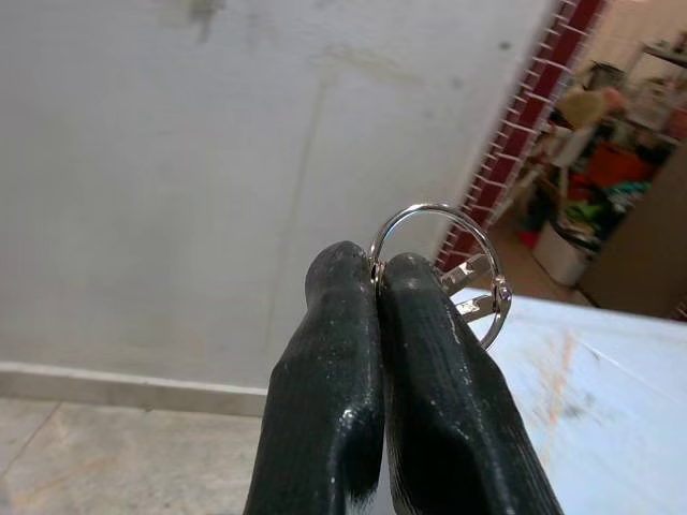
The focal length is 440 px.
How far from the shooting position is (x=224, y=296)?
0.88 metres

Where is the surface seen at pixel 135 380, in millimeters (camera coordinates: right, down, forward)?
(-459, 278, 954)

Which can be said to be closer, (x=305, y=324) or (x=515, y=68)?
(x=305, y=324)

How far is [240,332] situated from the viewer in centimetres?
92.9

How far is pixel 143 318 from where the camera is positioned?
87.9 cm

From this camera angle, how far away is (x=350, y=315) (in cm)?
7.0

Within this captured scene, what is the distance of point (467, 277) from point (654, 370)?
30.5 centimetres

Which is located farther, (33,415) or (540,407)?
(33,415)

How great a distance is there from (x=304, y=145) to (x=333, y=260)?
69.0cm

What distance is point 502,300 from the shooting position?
11.1cm

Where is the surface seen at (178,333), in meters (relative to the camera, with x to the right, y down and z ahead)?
(-0.346, 0.165, 0.909)

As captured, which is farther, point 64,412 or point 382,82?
point 64,412

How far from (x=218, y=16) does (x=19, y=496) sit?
35.60 inches

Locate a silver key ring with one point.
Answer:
[440,268]

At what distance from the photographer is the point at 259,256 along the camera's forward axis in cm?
84.5

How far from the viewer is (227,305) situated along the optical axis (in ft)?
2.92

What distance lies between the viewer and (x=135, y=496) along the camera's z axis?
83.7cm

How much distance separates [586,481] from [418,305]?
8.42 inches
